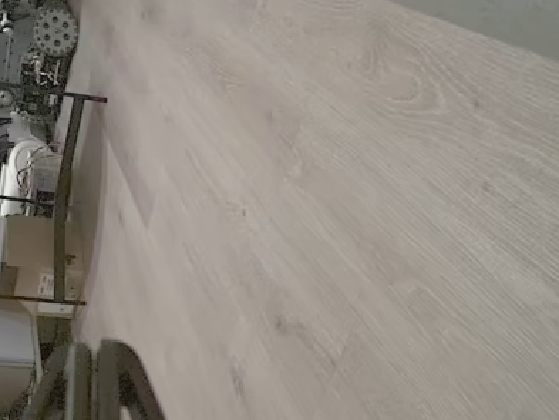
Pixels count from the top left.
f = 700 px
How far is the point at (306, 27) from where the picture was taken? (Unit: m) No need to be exact. Answer: 1.13 metres.
Need depth of the point at (517, 110) from the camera. (Unit: m) No need to be exact. Answer: 0.73 metres.
Need depth of the point at (289, 104) from the camera. (Unit: m) No need to be exact. Answer: 1.16 metres.
What's the camera depth reading for the point at (428, 329)? (Unit: m) No need to be exact. Answer: 0.81 metres.
